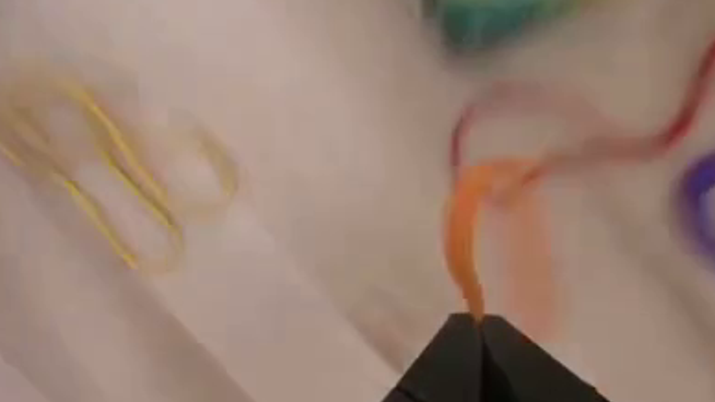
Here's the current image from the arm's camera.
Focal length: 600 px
**Question:** Compute the depth of point (61, 91) in camera coordinates. Measure in centimeters.
**Answer:** ~20.5 cm

**Question:** Estimate depth: point (421, 305). Measure in centimeters.
**Answer:** ~19.6 cm

**Question:** i need the depth for point (634, 371)
Measure in centimeters.
**Answer:** ~19.0 cm

